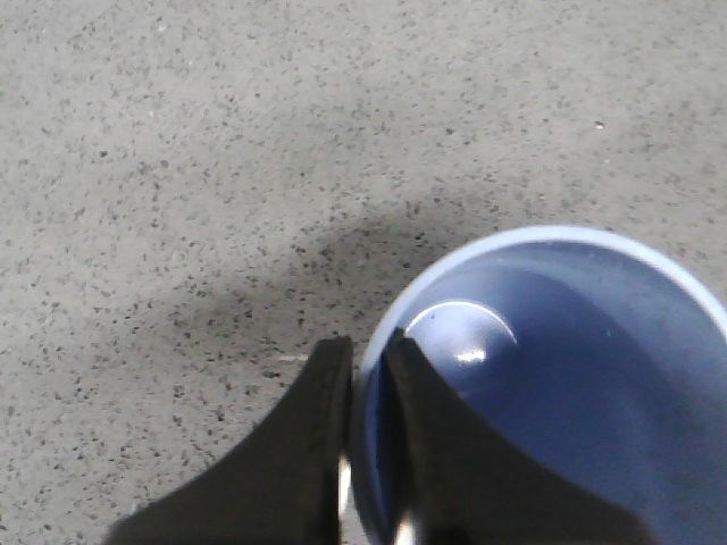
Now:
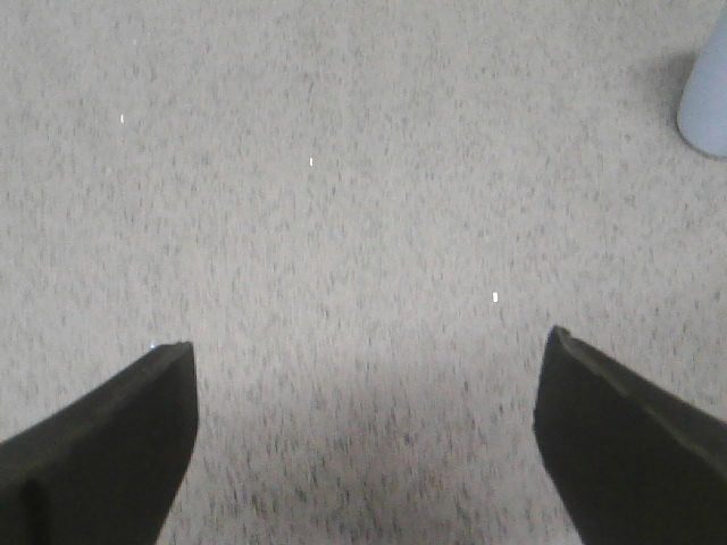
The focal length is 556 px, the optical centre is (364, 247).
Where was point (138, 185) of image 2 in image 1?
out of view
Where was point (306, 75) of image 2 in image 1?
[143, 174]
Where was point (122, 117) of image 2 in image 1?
out of view
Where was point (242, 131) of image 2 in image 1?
[43, 311]
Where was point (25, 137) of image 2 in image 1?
out of view
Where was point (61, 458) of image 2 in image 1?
on the gripper
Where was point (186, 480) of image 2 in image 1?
out of view
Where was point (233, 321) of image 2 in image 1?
out of view
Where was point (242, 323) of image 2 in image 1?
out of view
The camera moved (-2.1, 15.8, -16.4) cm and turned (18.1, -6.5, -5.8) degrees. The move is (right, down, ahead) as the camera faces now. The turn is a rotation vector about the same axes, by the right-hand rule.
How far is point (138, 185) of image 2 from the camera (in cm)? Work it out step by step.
In image 1: out of view, so can't triangulate
Depth ≈ 35.5 cm
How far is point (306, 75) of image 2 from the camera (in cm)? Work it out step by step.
In image 1: (143, 174)
Lens distortion: small
With the camera's turn undone = (143, 174) rotated by (-18.1, 6.5, 5.8) degrees = (212, 332)
Disparity in y = 332 - 75 = 257 px
Pixels from centre = 332 - 247 = 85 px
Depth = (focal length * move down - pixels from centre * move ahead) / disparity = (556 * 15.8 - 85 * (-16.4)) / 257 = (8784.8 - (-1394)) / 257 = 10178.8 / 257 = 39.6 cm
